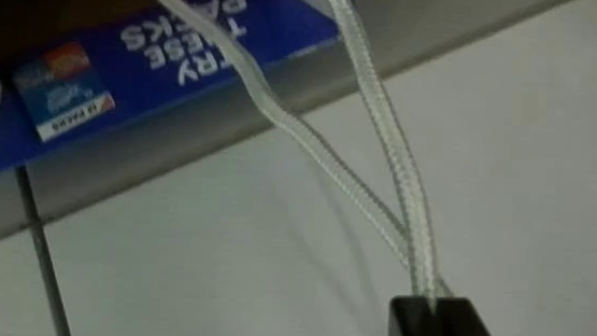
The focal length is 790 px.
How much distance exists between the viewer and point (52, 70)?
0.478 metres

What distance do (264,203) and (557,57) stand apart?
199 mm

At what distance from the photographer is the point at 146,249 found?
44.8 centimetres

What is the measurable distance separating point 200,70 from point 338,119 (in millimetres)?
89

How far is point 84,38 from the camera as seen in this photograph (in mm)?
493

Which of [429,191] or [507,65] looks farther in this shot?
[507,65]

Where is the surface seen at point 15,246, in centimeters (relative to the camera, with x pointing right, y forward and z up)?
(-16.9, 46.6, -4.7)

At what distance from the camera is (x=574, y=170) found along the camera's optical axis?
431 mm

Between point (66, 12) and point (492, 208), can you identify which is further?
point (66, 12)

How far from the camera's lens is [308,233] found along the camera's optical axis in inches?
17.15

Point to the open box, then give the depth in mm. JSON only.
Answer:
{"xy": [267, 29], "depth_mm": 480}

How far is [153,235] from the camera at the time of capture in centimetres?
45.4

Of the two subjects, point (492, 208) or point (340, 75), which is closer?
point (492, 208)

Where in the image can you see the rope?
[391,135]

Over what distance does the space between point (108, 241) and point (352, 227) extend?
0.468 ft

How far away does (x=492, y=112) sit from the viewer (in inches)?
18.40

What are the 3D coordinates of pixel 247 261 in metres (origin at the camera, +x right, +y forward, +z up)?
(-0.028, 0.431, -0.051)

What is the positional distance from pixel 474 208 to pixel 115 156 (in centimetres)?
22.3

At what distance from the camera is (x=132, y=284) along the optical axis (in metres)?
0.433
